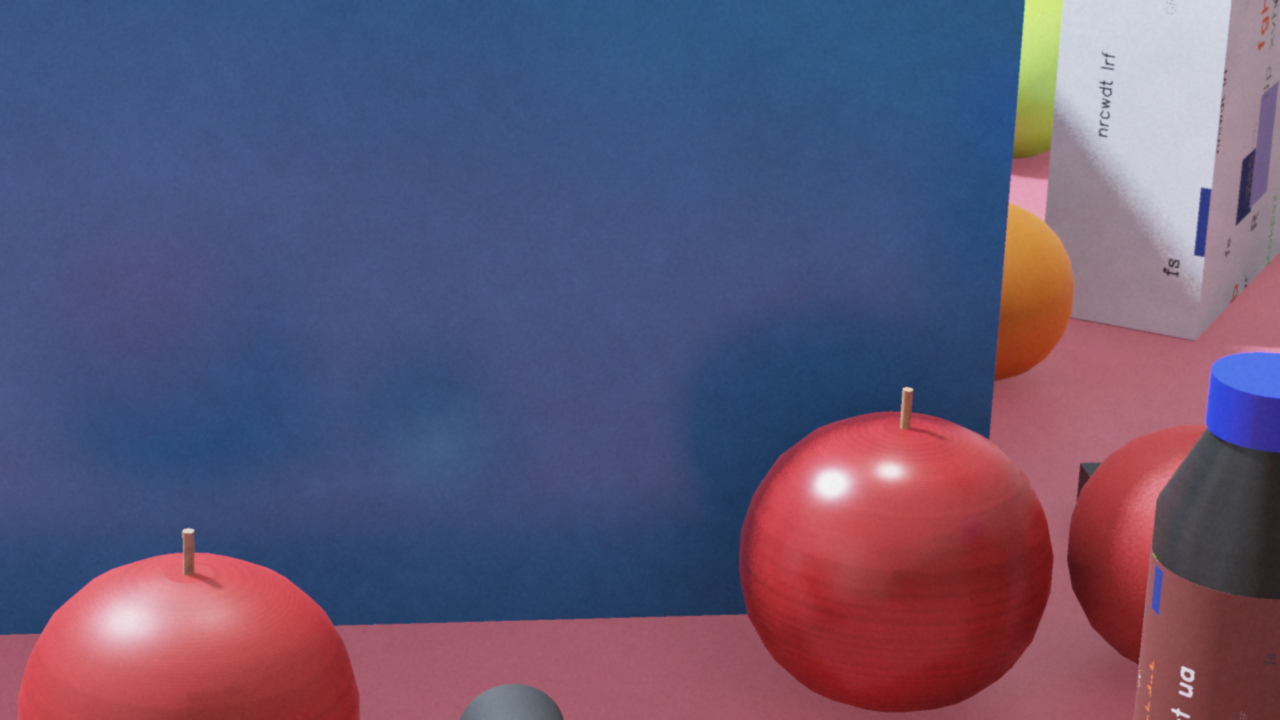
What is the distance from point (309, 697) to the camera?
2.392ft

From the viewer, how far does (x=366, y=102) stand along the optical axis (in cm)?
83.2

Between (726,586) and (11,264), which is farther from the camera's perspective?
(726,586)

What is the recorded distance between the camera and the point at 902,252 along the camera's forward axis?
0.87 metres

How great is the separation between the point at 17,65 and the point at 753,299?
0.20 meters

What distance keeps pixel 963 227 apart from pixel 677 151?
0.258 feet

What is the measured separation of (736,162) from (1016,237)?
212mm

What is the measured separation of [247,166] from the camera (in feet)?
2.73

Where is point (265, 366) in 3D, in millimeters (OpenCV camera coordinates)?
(-95, 2, 852)

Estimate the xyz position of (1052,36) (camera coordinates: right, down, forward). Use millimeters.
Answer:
(155, -121, 1260)

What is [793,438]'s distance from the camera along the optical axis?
0.88 m

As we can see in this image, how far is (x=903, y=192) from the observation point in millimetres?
862

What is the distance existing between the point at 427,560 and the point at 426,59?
13.6cm

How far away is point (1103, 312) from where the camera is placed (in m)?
1.12

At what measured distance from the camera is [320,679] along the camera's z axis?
28.87 inches

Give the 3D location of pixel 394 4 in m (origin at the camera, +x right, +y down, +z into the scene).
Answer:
(-0.060, -0.087, 0.824)

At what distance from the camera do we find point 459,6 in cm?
82.7

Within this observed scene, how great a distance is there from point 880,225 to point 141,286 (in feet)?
0.62

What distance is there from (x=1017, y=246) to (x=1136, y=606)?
0.718 ft

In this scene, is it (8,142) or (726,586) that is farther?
(726,586)
